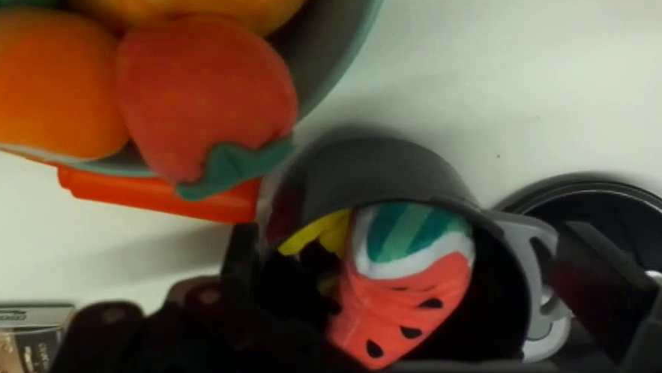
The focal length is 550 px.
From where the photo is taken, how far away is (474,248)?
23.7 centimetres

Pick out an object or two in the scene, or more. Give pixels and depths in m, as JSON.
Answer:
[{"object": "small carton", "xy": [0, 354], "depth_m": 0.300}, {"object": "plush watermelon slice", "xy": [408, 283], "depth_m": 0.210}]

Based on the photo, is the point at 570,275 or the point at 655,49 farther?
the point at 655,49

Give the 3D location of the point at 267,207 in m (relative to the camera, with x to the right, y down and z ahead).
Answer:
(-0.034, 0.011, 0.289)

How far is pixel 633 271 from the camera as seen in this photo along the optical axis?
0.433ft

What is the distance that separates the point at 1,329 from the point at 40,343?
0.02 meters

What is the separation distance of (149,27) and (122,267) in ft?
0.61

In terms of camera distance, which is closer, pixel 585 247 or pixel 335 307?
pixel 585 247

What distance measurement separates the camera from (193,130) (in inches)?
5.73

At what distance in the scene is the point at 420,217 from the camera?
0.640 feet

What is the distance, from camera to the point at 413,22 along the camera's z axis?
0.26m

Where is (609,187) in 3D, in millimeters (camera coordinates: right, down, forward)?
(139, 0, 284)

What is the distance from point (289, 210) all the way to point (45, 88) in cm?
11.2

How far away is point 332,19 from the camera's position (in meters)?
0.19

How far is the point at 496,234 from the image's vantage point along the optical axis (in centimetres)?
20.9

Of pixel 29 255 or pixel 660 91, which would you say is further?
pixel 29 255

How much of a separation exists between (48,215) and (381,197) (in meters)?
0.19

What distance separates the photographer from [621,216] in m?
0.29
